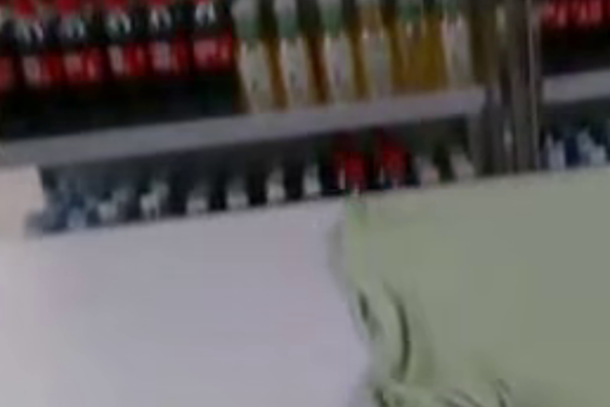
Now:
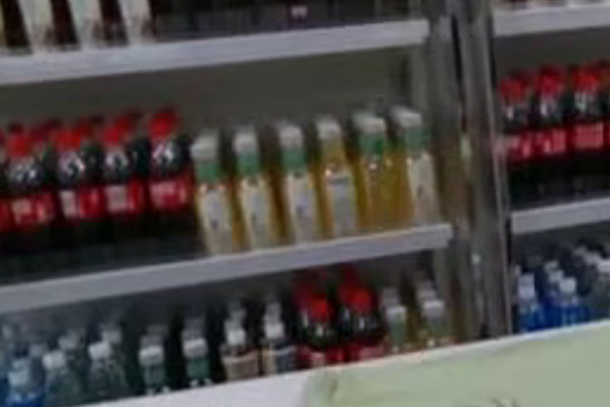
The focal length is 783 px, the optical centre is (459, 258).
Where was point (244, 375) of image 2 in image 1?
hidden
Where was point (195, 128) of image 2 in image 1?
out of view
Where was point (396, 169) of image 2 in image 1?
[431, 33]
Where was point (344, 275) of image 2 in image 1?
[379, 139]
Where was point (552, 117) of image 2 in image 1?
out of view
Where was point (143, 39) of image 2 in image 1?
out of view
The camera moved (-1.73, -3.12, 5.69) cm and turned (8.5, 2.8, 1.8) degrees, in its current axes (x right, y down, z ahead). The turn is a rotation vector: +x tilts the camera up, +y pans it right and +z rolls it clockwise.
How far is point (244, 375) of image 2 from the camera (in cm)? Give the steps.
Same point in image 1: hidden, so can't triangulate
Depth by eye ≈ 138.5 cm
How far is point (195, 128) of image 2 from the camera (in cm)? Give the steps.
Same point in image 1: out of view, so can't triangulate
Depth by eye ≈ 159.8 cm
